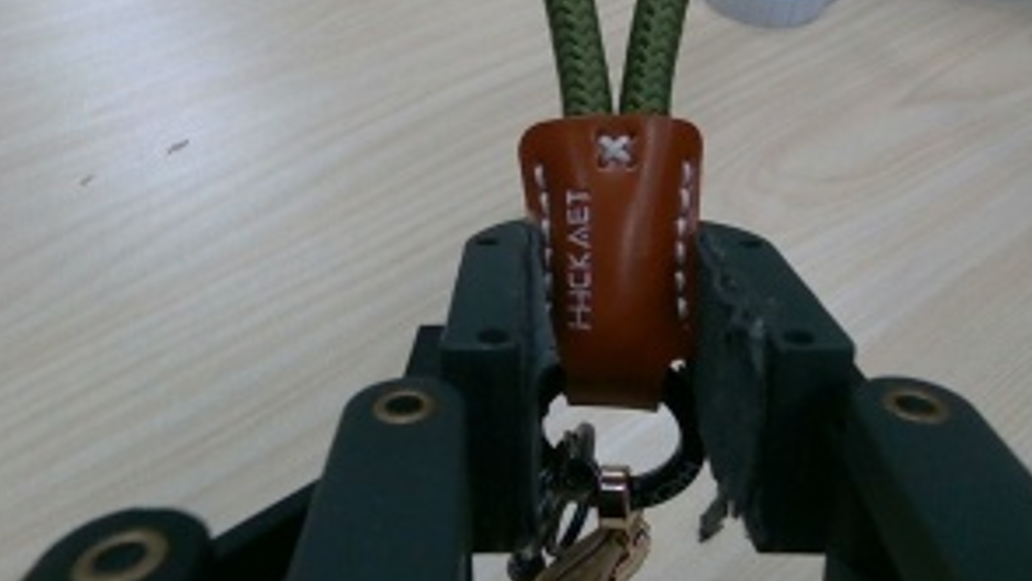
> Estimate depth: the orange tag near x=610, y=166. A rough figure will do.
4 in.
